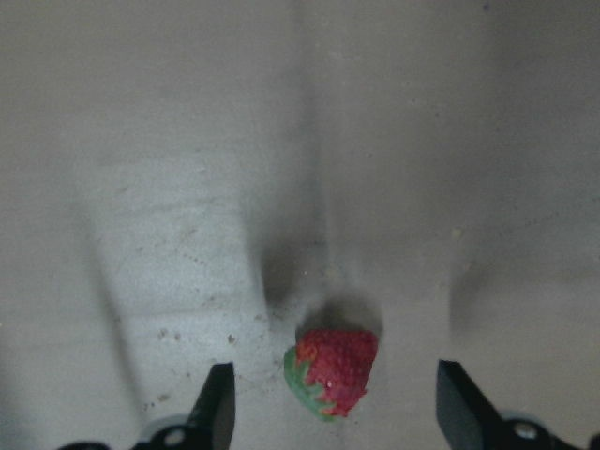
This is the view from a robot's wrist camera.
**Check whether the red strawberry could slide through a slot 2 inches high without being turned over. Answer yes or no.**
yes

